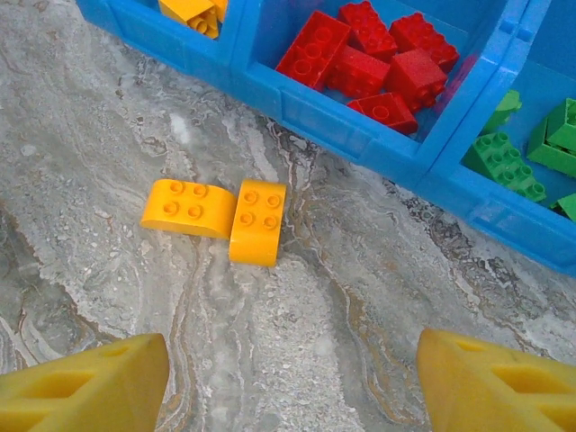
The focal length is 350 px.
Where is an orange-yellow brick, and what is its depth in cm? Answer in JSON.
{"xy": [255, 238], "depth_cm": 23.2}
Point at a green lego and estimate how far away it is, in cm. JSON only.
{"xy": [492, 157], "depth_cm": 26.4}
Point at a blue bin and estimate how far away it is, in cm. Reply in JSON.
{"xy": [541, 72], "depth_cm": 33.5}
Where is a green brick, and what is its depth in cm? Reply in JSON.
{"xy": [556, 157], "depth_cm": 27.8}
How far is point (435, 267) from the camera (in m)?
0.253
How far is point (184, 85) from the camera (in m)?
0.306
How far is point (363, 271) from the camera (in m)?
0.248
